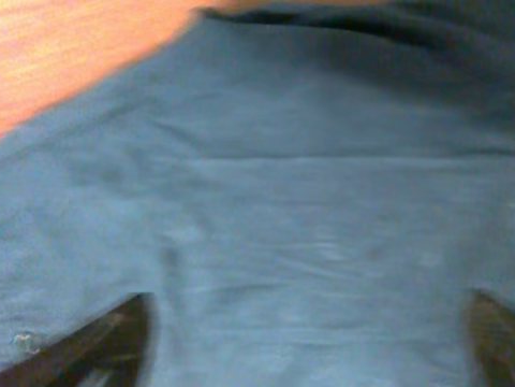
How far in front of the tool tip does the blue fabric at column 320, row 194 sit along the approach axis, ignoring sideways offset?

0.134 m

So if I just push forward from here, do I pass within 0.01 m of the blue fabric at column 320, row 194? Reply YES or NO.

NO

